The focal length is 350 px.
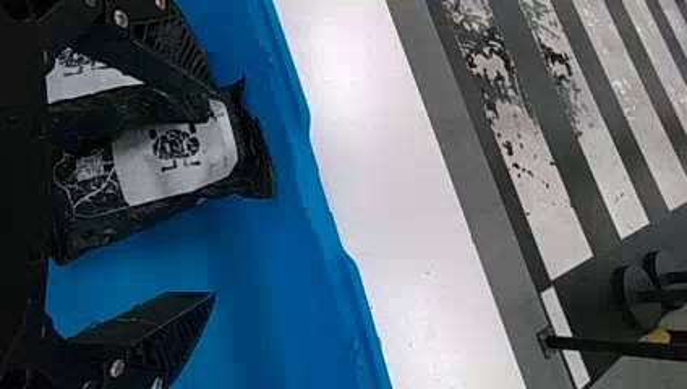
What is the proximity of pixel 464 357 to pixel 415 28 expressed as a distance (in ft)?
5.407

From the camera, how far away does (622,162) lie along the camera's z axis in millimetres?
2189

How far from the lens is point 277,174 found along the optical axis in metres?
0.215

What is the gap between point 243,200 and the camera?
23.7 cm

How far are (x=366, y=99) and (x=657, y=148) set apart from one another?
10.161 ft

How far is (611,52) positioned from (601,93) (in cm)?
53.7

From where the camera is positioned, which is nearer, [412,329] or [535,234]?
[412,329]

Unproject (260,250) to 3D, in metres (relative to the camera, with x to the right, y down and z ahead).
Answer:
(-0.056, 0.038, 0.235)

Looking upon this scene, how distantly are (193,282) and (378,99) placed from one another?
228 mm

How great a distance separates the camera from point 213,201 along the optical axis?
239 mm

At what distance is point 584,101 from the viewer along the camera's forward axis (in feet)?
7.142

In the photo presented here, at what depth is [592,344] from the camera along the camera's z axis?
1266 mm

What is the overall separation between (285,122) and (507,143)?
5.603 ft

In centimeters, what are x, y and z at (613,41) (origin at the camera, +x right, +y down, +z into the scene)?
(206.6, -116.7, 266.3)

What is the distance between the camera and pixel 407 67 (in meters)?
0.371

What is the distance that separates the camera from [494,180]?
1571 millimetres

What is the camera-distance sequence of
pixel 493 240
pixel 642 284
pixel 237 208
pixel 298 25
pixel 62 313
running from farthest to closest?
pixel 642 284
pixel 493 240
pixel 298 25
pixel 237 208
pixel 62 313

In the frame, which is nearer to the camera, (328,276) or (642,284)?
(328,276)

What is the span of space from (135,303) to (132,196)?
0.066m

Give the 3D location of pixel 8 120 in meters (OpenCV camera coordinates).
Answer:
(-0.084, -0.018, 0.087)

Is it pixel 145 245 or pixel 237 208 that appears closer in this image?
pixel 145 245

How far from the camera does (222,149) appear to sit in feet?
0.674

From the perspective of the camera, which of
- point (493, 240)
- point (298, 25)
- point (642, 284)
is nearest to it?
point (298, 25)
